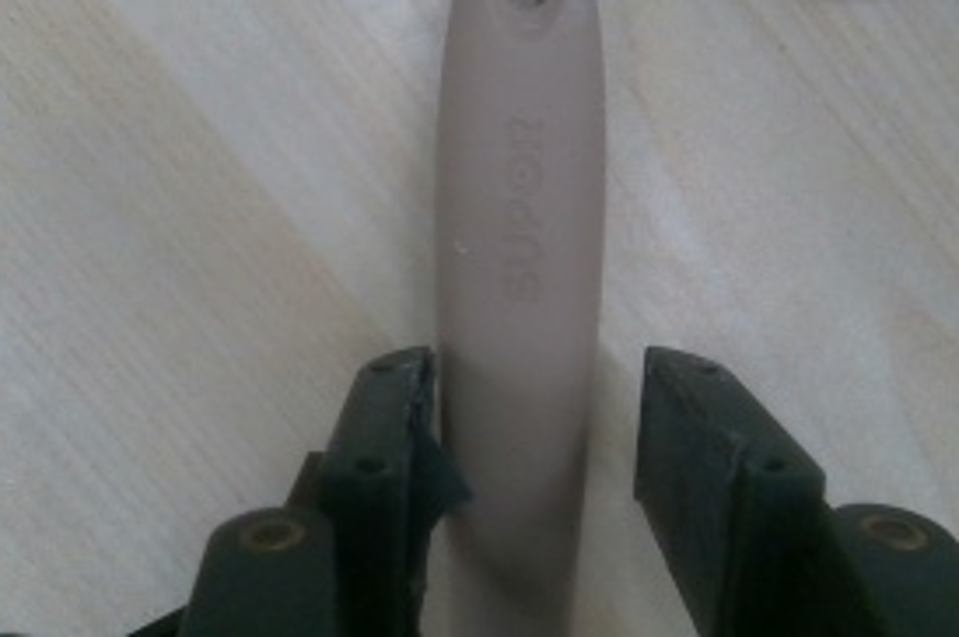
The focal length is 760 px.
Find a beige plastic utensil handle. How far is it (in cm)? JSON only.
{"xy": [523, 50], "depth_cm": 10.0}
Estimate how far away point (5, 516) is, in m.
0.122
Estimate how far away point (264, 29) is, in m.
0.117
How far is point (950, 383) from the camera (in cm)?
13.2
